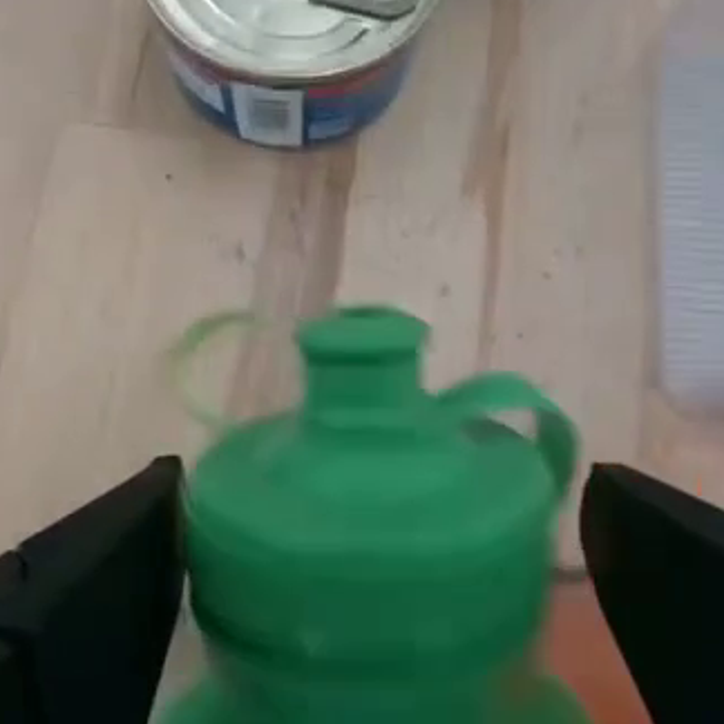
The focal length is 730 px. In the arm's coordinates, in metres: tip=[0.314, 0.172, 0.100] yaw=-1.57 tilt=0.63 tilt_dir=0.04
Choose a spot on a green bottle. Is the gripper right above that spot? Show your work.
Green bottle: pixel (365, 517)
Where the gripper would land: (382, 490)
Offset right in the image ≈ -0.004 m
Offset up in the image ≈ -0.005 m
Image right, in the arm's axes = (cos(yaw), sin(yaw)) = (cos(-1.57), sin(-1.57)) = (0.001, -1.000)
Image up, in the arm's axes = (-sin(yaw), cos(yaw)) = (1.000, 0.001)
Move = offset right * image right + offset up * image up = -0.004 * (0.001, -1.000) + (-0.005) * (1.000, 0.001) = (-0.005, 0.004) m
New position = tip + move = (0.314, 0.172) + (-0.005, 0.004) = (0.309, 0.176) m
Length of the move = sqrt((-0.005)^2 + 0.004^2) = 0.006 m
Lined up (within 0.02 m)? 0.006 < 0.02, so yes
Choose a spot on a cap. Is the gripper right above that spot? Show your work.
Cap: pixel (365, 345)
Where the gripper would land: (382, 490)
Offset right in the image ≈ -0.004 m
Offset up in the image ≈ 0.016 m
Image right, in the arm's axes = (cos(yaw), sin(yaw)) = (cos(-1.57), sin(-1.57)) = (0.001, -1.000)
Image up, in the arm's axes = (-sin(yaw), cos(yaw)) = (1.000, 0.001)
Move = offset right * image right + offset up * image up = -0.004 * (0.001, -1.000) + 0.016 * (1.000, 0.001) = (0.016, 0.004) m
New position = tip + move = (0.314, 0.172) + (0.016, 0.004) = (0.330, 0.176) m
Length of the move = sqrt(0.016^2 + 0.004^2) = 0.016 m
Lined up (within 0.02 m)? 0.016 < 0.02, so yes
